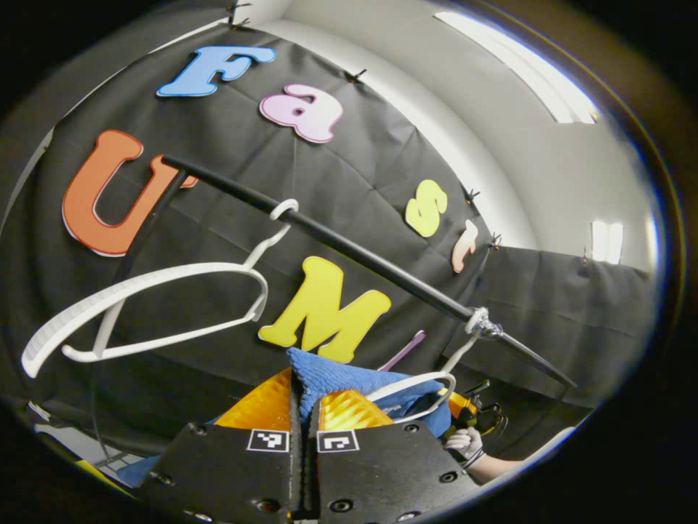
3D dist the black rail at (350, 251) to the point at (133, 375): 621 mm
